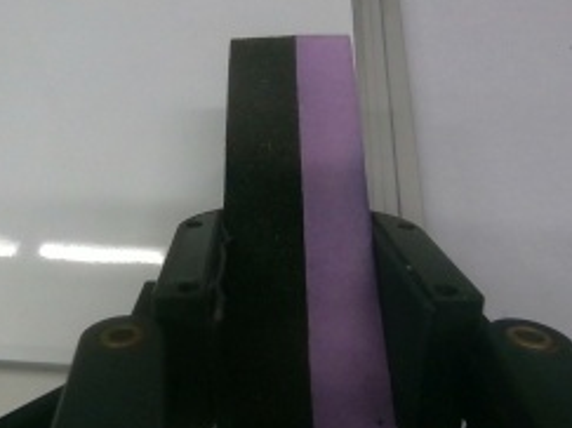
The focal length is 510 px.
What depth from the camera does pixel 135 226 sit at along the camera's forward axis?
15.5 centimetres

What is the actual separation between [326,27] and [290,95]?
9.0cm

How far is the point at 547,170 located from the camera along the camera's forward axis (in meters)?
0.173

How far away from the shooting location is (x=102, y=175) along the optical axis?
0.164 meters

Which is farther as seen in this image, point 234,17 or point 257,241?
point 234,17

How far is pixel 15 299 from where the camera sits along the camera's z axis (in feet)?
0.471

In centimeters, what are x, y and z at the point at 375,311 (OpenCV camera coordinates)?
(1.5, 1.7, 9.0)

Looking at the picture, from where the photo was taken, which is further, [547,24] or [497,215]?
[547,24]

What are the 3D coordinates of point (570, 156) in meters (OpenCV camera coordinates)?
(0.093, -0.019, 0.176)

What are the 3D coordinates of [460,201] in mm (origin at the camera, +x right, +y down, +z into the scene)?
(55, -4, 167)

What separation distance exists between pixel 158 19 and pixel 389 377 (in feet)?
0.547

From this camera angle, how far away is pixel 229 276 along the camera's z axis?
0.297 feet

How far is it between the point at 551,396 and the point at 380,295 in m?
0.035

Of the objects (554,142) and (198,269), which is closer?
(198,269)

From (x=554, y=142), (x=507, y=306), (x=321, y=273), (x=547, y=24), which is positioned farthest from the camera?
(x=547, y=24)

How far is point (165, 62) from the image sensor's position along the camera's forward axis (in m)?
0.187

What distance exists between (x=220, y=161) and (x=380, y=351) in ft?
0.321

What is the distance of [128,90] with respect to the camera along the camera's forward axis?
0.181 meters

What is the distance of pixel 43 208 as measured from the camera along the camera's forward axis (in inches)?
6.21

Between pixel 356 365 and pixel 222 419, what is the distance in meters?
0.023

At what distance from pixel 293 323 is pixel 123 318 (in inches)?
1.14

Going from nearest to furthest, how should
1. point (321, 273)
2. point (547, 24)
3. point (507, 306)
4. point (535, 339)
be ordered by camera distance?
point (535, 339), point (321, 273), point (507, 306), point (547, 24)

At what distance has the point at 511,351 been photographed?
0.068 metres
